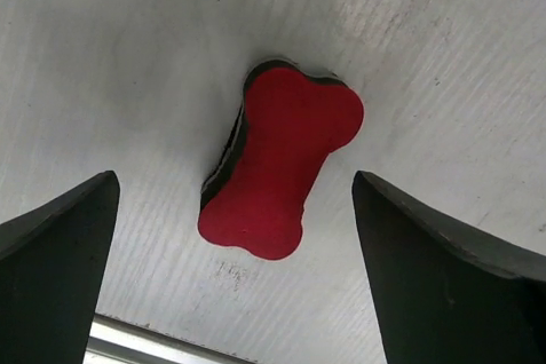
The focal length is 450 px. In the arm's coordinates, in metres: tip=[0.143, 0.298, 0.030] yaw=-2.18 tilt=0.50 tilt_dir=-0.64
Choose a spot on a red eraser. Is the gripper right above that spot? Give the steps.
Red eraser: pixel (282, 157)
Going straight down, the gripper lands at: (234, 176)
Error right in the image ≈ 0.016 m
Error up in the image ≈ 0.007 m
Image right, in the arm's axes = (cos(yaw), sin(yaw)) = (cos(-2.18), sin(-2.18)) = (-0.572, -0.820)
Image up, in the arm's axes = (-sin(yaw), cos(yaw)) = (0.820, -0.572)
Move = error right · image right + error up · image up = 0.016 · (-0.572, -0.820) + 0.007 · (0.820, -0.572) = (-0.003, -0.017) m
New position = tip + move = (0.143, 0.298) + (-0.003, -0.017) = (0.140, 0.281) m
Distance to move = √((-0.003)² + (-0.017)²) = 0.017 m
Lined up (within 0.02 m)? 0.017 < 0.02, so yes
